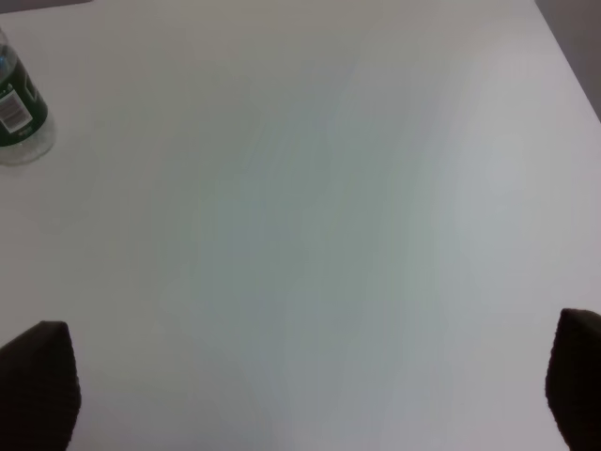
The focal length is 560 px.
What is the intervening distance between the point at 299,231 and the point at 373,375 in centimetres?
12.4

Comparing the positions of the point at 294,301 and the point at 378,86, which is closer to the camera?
the point at 294,301

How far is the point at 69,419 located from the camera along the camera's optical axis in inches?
4.57

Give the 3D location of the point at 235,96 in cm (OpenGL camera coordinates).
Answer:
(-5.9, 12.4, -52.8)

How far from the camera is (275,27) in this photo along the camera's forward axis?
1.927 feet

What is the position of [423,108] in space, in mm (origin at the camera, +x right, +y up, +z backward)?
(111, 108, -508)

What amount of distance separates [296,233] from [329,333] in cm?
8.6

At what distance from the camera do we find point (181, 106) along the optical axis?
52.2cm

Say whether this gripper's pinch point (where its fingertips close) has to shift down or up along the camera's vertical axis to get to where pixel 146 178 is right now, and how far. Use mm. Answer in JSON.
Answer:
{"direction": "up", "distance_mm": 73}

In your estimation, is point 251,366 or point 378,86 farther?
point 378,86

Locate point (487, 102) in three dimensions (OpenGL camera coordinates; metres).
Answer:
(0.170, 0.113, -0.511)

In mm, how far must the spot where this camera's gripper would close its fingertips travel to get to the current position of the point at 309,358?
260

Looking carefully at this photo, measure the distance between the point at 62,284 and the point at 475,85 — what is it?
391mm

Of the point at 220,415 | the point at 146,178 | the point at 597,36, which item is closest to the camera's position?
the point at 220,415

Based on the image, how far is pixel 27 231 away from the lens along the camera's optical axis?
44.6 centimetres

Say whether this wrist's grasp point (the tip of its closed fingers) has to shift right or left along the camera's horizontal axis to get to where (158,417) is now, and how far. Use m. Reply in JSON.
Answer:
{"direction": "left", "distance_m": 0.092}

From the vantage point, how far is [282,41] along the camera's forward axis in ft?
1.879

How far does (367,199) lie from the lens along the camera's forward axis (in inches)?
17.71

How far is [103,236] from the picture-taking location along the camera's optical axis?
0.439m

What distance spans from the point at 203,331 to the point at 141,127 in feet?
0.704

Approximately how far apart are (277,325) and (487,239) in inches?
6.76

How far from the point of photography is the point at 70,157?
1.610ft

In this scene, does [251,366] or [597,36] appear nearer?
[251,366]

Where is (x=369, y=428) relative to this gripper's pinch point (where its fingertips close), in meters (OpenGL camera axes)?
(0.039, -0.091, -0.227)

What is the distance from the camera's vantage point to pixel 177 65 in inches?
21.95

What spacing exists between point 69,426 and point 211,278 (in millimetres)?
297

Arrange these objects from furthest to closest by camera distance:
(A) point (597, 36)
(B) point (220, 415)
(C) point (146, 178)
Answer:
(A) point (597, 36)
(C) point (146, 178)
(B) point (220, 415)
